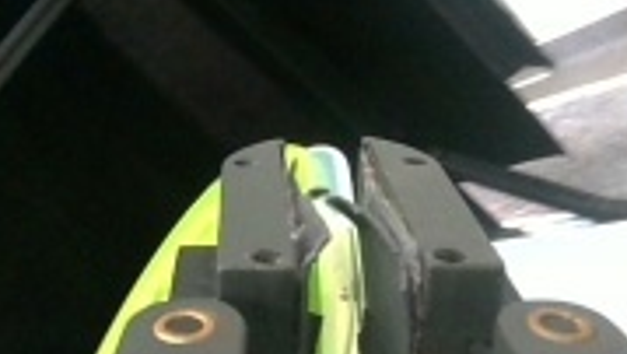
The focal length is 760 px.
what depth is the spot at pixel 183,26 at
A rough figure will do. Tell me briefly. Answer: Maybe 1.2 m.
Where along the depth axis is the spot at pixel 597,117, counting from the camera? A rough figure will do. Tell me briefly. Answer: The spot at pixel 597,117 sits about 1.6 m away.
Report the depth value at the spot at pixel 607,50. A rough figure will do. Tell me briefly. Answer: Somewhere near 1.7 m.
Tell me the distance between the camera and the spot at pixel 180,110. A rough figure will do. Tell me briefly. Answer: Depth: 1.3 m.
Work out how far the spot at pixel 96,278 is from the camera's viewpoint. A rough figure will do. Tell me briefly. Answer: The spot at pixel 96,278 sits about 1.2 m away.
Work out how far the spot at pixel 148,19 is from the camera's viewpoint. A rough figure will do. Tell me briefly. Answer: Its depth is about 1.2 m.
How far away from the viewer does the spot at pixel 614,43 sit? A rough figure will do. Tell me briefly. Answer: That's 1.7 m.
